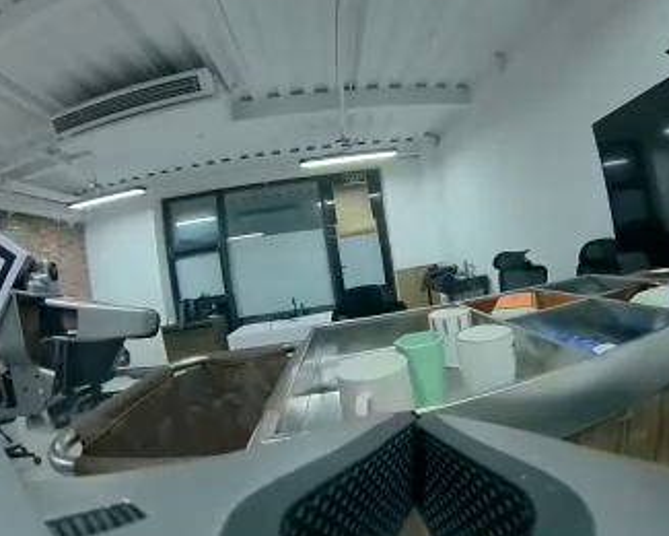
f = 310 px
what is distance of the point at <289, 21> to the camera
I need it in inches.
Roughly 75.3 inches from the viewpoint.
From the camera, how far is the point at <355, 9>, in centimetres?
About 176.5 centimetres.
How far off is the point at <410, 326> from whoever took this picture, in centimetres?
Somewhere near 67.0 centimetres.
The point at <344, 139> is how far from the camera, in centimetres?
I'd say 333.4 centimetres.
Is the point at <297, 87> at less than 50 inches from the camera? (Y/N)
N
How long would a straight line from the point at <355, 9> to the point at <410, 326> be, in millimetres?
Somewhere around 2180 millimetres.
